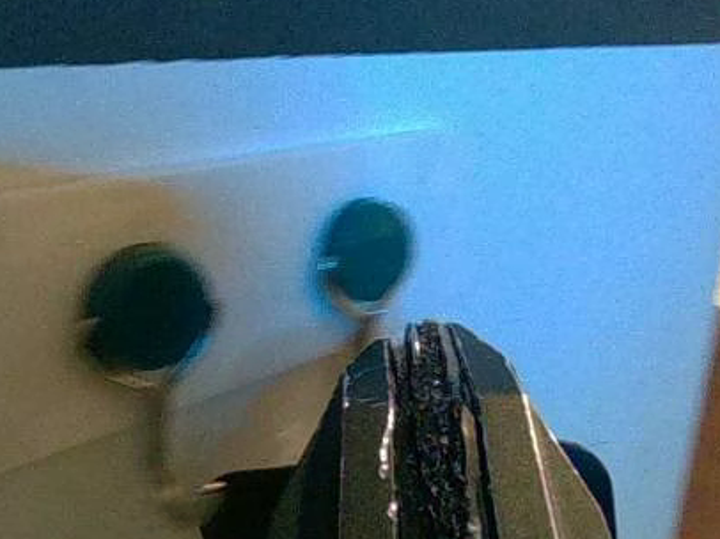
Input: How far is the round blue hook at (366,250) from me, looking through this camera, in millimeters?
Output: 130 millimeters
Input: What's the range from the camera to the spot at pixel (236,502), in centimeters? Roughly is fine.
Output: 11 centimeters
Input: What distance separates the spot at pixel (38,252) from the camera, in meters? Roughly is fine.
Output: 0.09 meters
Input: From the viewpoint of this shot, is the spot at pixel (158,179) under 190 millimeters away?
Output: yep
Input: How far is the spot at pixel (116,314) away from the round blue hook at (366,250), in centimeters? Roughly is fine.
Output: 5 centimeters
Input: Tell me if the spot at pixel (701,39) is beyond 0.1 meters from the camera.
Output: yep
